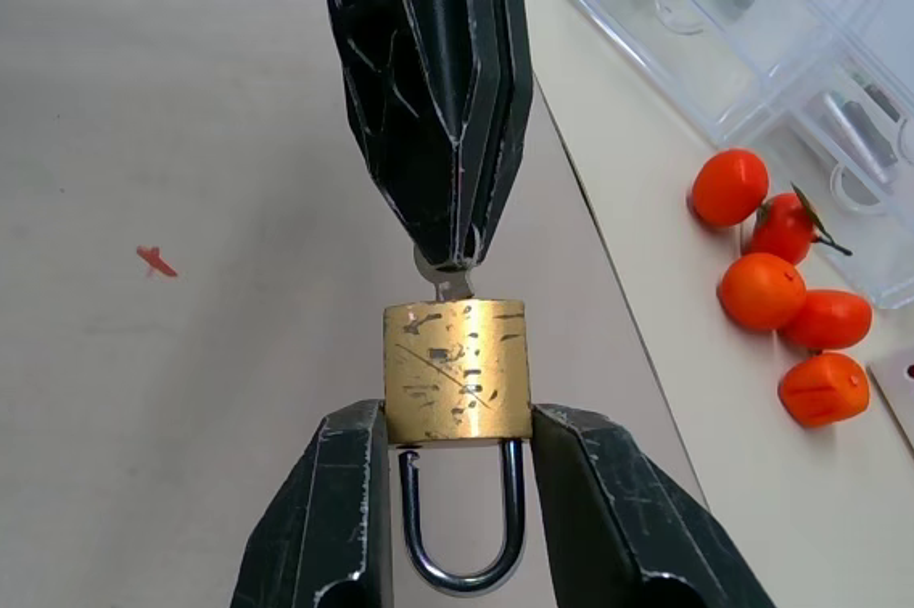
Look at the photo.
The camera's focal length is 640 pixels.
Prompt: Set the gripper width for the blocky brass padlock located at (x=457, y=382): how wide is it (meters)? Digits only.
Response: 0.024

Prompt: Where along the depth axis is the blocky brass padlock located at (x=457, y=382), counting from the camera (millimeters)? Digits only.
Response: 104

